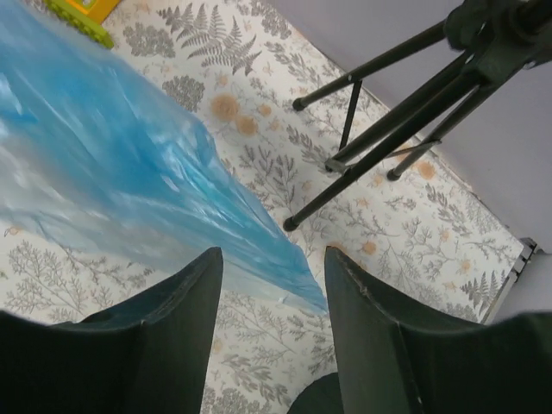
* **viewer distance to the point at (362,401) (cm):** 8.6
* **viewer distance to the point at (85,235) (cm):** 41.4
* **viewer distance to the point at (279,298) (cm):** 45.4
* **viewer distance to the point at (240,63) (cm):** 49.9
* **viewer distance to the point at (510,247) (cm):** 55.1
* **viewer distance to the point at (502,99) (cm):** 42.3
